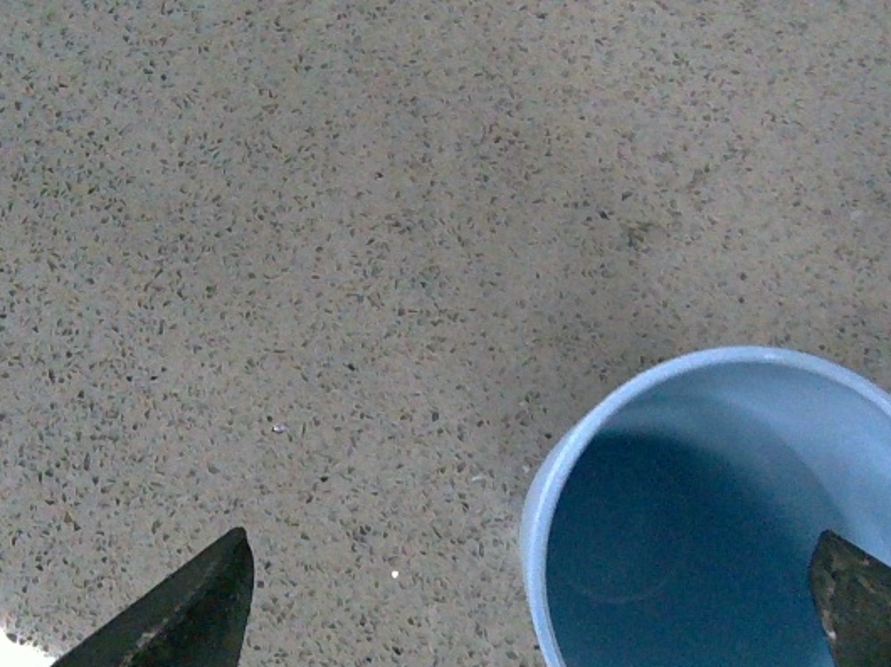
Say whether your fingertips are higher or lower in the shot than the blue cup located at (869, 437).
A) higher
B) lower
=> B
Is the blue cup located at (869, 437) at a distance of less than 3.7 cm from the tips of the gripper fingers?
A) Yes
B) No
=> B
